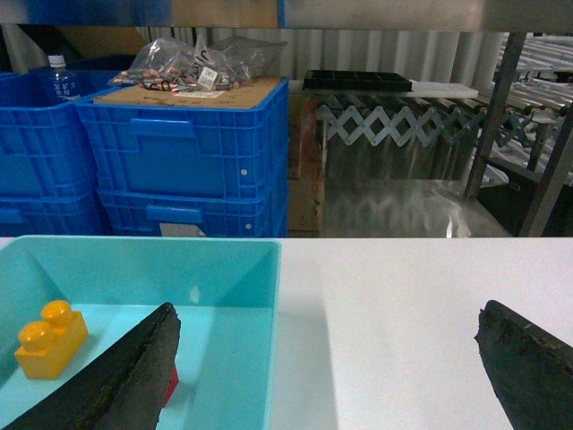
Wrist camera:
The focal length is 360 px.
remaining stroke from the fingertips to the blue box at x=219, y=282 = 0.271 meters
side shift to align with the blue box at x=219, y=282 = Left by 0.102 meters
